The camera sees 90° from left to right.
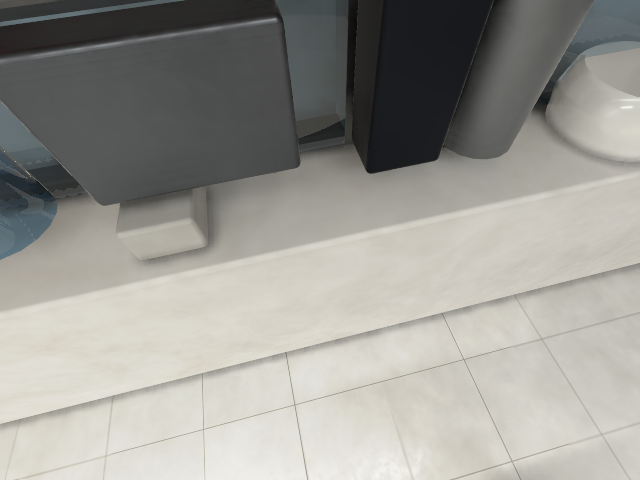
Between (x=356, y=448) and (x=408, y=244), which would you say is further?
(x=356, y=448)

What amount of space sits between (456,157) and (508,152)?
201 millimetres

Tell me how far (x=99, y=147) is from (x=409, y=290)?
4.297ft

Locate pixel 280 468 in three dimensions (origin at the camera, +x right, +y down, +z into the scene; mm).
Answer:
(-198, 1146, 1596)

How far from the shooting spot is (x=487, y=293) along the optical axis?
1.862 m

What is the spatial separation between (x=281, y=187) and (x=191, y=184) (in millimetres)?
333

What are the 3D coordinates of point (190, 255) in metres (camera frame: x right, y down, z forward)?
(-0.413, 0.049, 1.015)

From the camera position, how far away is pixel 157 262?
3.298ft

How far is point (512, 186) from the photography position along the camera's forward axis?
1.119 meters

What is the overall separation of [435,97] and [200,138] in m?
0.634

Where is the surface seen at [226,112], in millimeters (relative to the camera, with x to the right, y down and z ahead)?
(-226, -309, 771)

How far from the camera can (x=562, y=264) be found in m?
1.748

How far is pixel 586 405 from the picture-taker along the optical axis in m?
1.693

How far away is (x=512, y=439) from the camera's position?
5.325 feet

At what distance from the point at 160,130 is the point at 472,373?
191.6 centimetres

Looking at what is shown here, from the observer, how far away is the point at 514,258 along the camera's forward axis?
4.941 feet

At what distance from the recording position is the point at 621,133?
1.077 meters

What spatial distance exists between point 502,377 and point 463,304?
17.11 inches

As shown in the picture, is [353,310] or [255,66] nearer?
[255,66]

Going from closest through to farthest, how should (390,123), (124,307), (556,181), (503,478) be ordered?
(390,123) < (124,307) < (556,181) < (503,478)

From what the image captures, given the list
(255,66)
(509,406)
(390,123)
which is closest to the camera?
(255,66)

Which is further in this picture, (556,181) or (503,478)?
(503,478)

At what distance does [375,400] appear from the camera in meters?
1.748
